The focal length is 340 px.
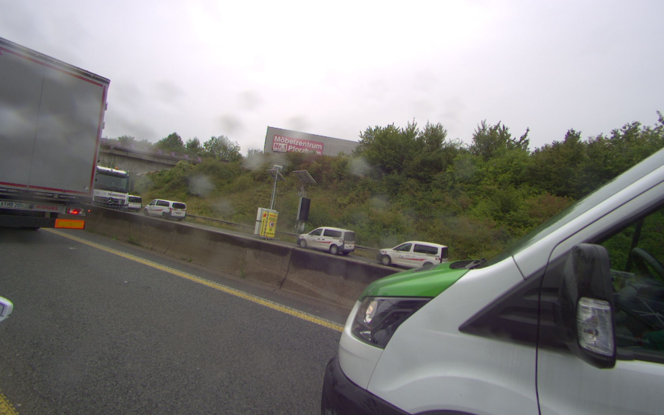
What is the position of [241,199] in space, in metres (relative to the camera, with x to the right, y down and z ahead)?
(-12.00, -2.15, 44.64)

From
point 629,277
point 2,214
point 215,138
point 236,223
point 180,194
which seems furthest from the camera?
point 215,138

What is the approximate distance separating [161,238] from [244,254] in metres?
3.18

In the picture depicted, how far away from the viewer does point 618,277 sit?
1.14m

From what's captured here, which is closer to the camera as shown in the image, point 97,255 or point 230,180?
point 97,255

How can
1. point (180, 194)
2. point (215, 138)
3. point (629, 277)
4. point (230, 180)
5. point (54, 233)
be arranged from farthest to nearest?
point (215, 138), point (230, 180), point (180, 194), point (54, 233), point (629, 277)

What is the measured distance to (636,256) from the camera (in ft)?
3.76

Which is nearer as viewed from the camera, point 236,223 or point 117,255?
point 117,255

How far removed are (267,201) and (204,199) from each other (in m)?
15.2

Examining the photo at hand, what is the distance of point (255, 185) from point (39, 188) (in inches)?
1636

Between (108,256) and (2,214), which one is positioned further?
(2,214)

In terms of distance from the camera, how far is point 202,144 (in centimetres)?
7846

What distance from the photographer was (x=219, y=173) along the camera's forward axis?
50.1m

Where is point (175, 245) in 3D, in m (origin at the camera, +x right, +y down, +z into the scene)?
(-4.11, 0.73, 8.88)

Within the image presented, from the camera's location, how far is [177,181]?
2004 inches

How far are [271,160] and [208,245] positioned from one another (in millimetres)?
43275

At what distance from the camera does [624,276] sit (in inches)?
47.4

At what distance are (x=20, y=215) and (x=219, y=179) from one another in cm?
4077

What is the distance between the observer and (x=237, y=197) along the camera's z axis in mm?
45401

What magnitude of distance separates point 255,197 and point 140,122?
3573 cm

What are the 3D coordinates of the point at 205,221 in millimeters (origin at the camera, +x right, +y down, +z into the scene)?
(-13313, 432, 35615)

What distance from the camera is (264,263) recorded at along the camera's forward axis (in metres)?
7.27

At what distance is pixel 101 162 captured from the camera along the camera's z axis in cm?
1008
